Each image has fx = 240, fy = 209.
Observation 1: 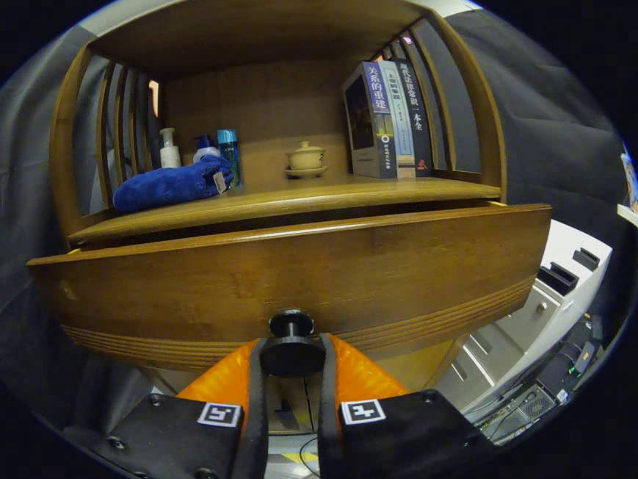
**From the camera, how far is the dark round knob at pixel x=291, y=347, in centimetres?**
11.3 cm.

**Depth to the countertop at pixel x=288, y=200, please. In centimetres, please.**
20.4 cm.

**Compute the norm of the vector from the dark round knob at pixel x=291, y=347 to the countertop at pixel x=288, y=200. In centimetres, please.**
13.9 cm.

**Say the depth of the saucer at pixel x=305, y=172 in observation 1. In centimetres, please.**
45.2 cm.

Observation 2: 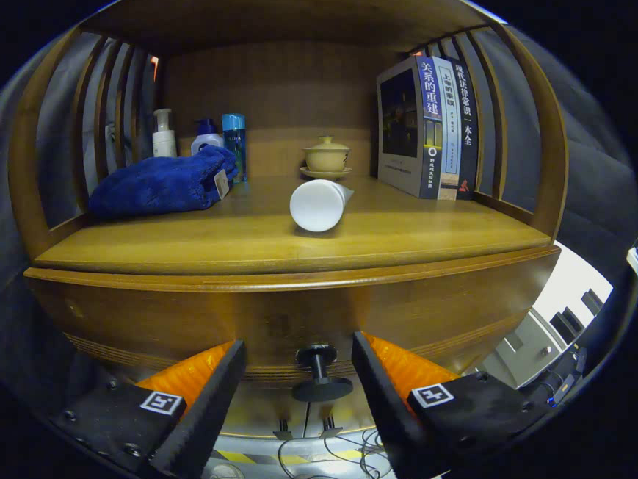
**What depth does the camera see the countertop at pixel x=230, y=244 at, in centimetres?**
15.1 cm.

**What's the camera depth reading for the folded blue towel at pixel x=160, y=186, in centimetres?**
20.4 cm.

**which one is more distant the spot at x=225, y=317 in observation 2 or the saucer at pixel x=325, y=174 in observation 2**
The saucer at pixel x=325, y=174 in observation 2.

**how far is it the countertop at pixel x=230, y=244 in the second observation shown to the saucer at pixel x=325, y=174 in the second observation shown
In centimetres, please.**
26.8 cm.

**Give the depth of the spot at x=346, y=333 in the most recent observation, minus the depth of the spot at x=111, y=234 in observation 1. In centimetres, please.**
-4.5 cm.

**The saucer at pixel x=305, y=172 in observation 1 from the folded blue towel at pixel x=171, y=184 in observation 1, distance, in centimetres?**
25.5 cm.

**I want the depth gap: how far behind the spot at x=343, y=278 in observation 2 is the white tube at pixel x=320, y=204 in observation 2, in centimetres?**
3.1 cm.

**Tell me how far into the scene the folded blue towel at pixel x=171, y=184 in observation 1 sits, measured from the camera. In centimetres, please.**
27.8 cm.

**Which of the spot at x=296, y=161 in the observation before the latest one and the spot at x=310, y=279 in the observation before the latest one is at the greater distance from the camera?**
The spot at x=296, y=161 in the observation before the latest one.

